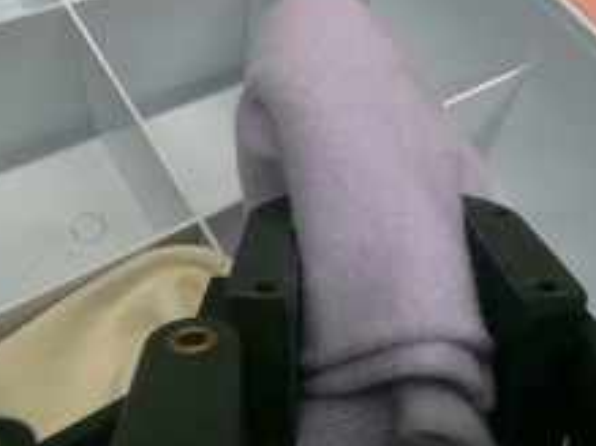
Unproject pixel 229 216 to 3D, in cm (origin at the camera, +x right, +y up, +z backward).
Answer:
(-1.7, 0.2, -14.6)

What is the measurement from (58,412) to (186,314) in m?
0.034

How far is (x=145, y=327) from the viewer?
0.422 feet

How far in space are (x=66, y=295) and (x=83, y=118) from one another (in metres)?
0.091

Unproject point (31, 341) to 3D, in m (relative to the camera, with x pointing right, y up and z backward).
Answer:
(-0.057, -0.025, -0.128)

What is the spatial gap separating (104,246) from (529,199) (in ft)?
0.480

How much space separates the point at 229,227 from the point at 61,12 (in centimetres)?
8.0

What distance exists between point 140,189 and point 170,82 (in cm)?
5.2

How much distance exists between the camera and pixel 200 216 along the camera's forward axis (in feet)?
0.463

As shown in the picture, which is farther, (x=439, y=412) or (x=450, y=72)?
(x=450, y=72)

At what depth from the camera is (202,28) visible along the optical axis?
20.4 cm

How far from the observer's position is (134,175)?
0.183m

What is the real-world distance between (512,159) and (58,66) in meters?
0.154

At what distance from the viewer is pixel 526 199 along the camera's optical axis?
209 mm

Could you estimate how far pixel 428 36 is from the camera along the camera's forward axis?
21.8 cm

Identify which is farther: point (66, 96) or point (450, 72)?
point (450, 72)

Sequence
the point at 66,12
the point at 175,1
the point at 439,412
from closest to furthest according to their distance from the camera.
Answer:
1. the point at 439,412
2. the point at 66,12
3. the point at 175,1

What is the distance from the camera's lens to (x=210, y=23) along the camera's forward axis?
0.203 meters

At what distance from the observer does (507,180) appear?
21.4 centimetres

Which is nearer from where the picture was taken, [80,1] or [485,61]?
[80,1]

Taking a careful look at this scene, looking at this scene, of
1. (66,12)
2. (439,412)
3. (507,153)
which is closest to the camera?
(439,412)

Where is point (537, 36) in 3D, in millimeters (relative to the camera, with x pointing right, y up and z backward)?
(75, 58, -180)

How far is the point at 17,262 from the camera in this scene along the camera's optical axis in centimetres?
18.4
